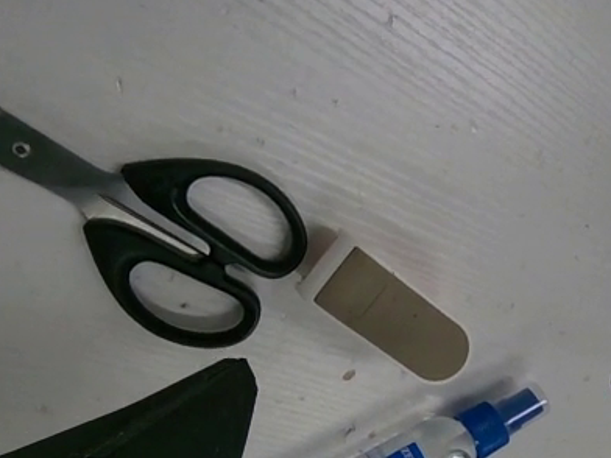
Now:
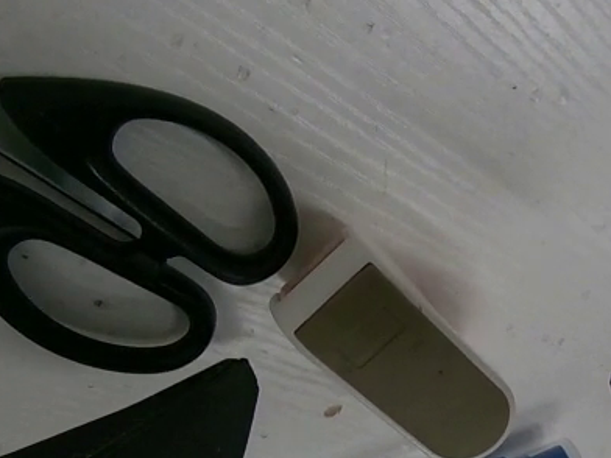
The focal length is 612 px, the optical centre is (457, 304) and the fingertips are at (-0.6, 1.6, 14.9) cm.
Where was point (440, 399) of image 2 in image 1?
[418, 336]
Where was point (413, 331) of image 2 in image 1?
[391, 288]
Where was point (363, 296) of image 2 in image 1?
[356, 269]
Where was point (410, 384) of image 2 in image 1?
[395, 327]
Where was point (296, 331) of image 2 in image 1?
[315, 298]
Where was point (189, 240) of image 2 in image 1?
[239, 253]
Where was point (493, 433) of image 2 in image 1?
[460, 359]
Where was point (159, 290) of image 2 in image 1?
[224, 288]
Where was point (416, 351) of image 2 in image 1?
[396, 301]
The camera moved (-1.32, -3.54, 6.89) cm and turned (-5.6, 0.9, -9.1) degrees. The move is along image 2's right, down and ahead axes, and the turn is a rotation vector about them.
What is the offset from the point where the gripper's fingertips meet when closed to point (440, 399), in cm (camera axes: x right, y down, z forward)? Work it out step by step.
In image 1: (418, 336)
Lens distortion: small
Without the rotation = (418, 336) rotated by (5.6, -0.9, 9.1) degrees = (409, 269)
Shift in y = 269 - 399 = -130 px
Pixels from centre = 269 - 304 = -35 px
Depth = (focal length * move down - pixels from centre * move ahead) / shift = (612 * (-3.54) - (-35) * 6.89) / (-130) = (-2166.48 - (-241.15)) / (-130) = -1925.33 / (-130) = 14.8 cm
Right of the camera = (x - centre x) * depth / focal length = (440 - 457) * 14.8 / 612 = -0.4 cm
Down from the camera = (y - centre y) * depth / focal length = (399 - 304) * 14.8 / 612 = 2.3 cm
Offset = (right, down, depth) - fingertips = (-0.4, 2.3, 14.8) - (-0.6, 1.6, 14.9) = (0.2, 0.7, -0.1) cm
Is that point where the fingertips would close? yes
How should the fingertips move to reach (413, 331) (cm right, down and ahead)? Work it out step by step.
In image 1: (391, 288)
Lens distortion: small
Without the rotation = (391, 288) rotated by (5.6, -0.9, 9.1) degrees = (389, 217)
Shift in y = 217 - 331 = -114 px
Pixels from centre = 217 - 304 = -87 px
Depth = (focal length * move down - pixels from centre * move ahead) / shift = (612 * (-3.54) - (-87) * 6.89) / (-114) = (-2166.48 - (-599.43)) / (-114) = -1567.05 / (-114) = 13.7 cm
Right of the camera = (x - centre x) * depth / focal length = (413 - 457) * 13.7 / 612 = -1.0 cm
Down from the camera = (y - centre y) * depth / focal length = (331 - 304) * 13.7 / 612 = 0.6 cm
Offset = (right, down, depth) - fingertips = (-1.0, 0.6, 13.7) - (-0.6, 1.6, 14.9) = (-0.4, -1.0, -1.2) cm
Is that point where the fingertips would close? maybe
